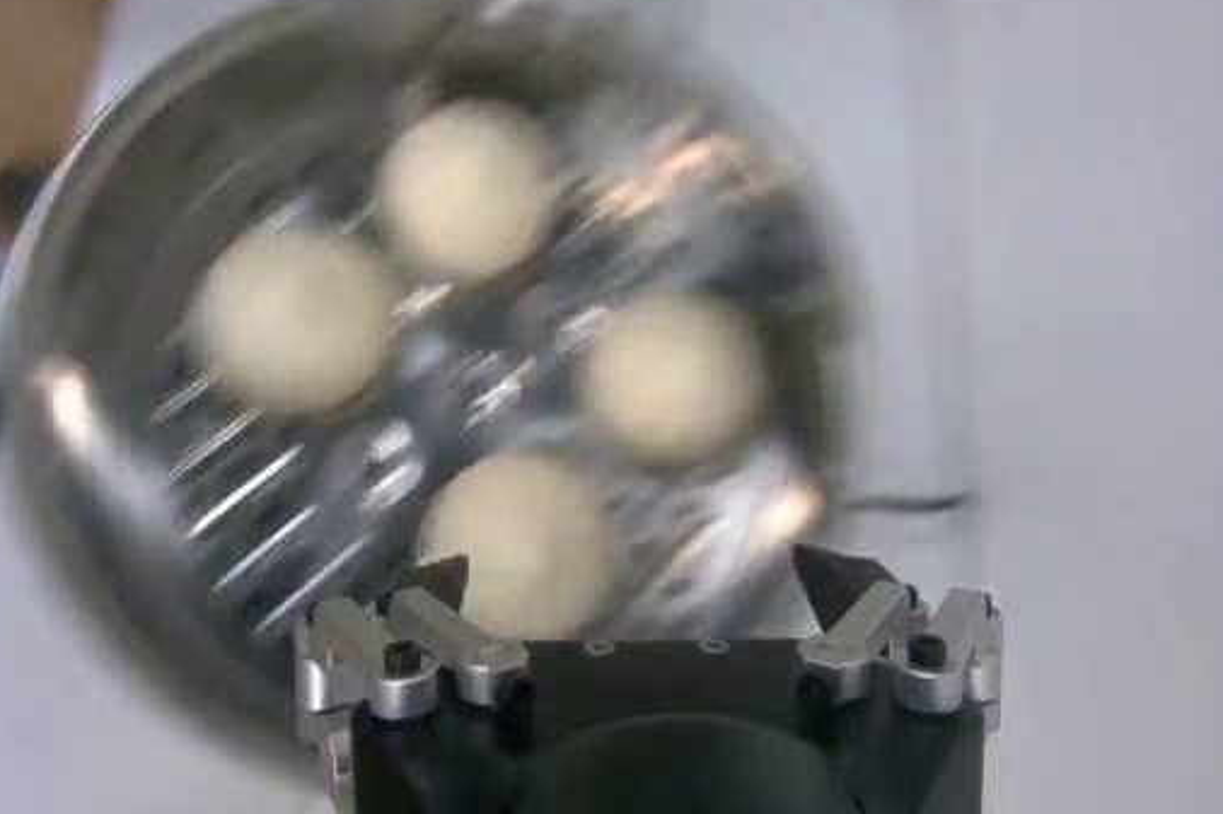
How wide do my fingers need to spread to hold the baozi @ [668, 375]? (in centimetres) Roughly is fine. Reply in plain English. Roughly 7 cm.
What's the spatial distance between the baozi @ [668, 375] and the steamer @ [64, 411]? (in centimetres) Roughly is fine. Reply in plain English. ~22 cm
Give me the range from the camera to the steamer @ [64, 411]. (in centimetres) Roughly is fine. Reply in plain English. Close to 27 cm.
